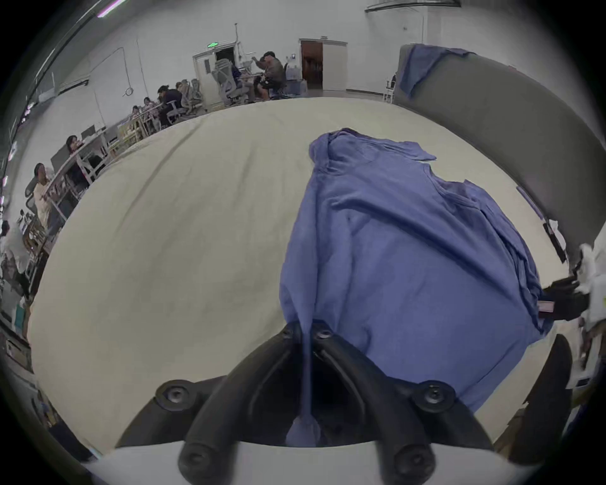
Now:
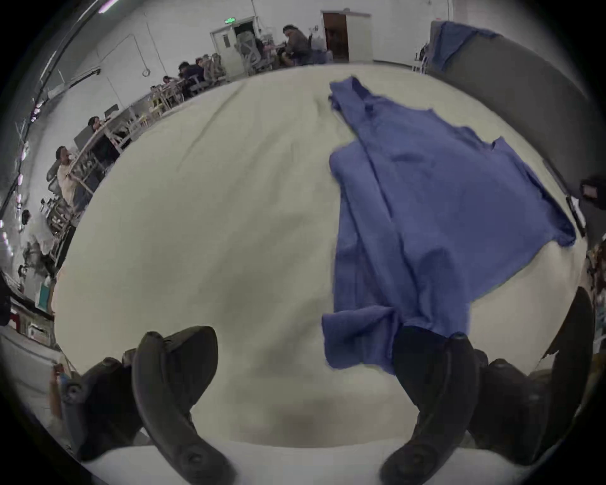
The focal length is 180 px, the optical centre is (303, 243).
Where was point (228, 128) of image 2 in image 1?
[159, 196]
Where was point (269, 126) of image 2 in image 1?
[190, 201]
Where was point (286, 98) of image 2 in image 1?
[224, 153]
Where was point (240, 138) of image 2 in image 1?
[162, 217]
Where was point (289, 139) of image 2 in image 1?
[201, 226]
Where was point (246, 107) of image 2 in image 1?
[185, 164]
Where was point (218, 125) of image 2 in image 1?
[155, 188]
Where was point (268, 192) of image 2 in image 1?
[167, 307]
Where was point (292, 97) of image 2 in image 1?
[231, 152]
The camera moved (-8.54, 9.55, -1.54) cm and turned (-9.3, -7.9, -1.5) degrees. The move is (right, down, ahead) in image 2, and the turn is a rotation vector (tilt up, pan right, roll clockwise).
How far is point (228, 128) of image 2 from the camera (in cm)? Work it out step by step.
In image 1: (159, 196)
Lens distortion: too large to triangulate
Depth by eye ≈ 30.8 cm
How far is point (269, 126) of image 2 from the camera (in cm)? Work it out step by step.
In image 1: (190, 201)
Lens distortion: too large to triangulate
Depth by eye ≈ 27.7 cm
